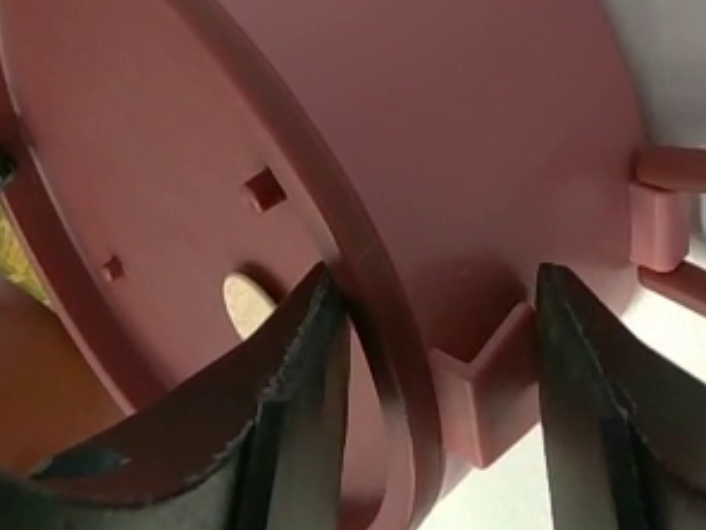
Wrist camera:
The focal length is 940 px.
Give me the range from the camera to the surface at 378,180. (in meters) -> 0.129 meters
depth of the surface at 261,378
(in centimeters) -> 10.0 centimeters
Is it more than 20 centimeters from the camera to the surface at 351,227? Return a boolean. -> false
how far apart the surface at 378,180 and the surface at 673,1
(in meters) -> 0.062 meters
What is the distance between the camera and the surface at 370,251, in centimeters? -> 12.9 centimeters
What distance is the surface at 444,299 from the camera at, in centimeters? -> 13.6 centimeters
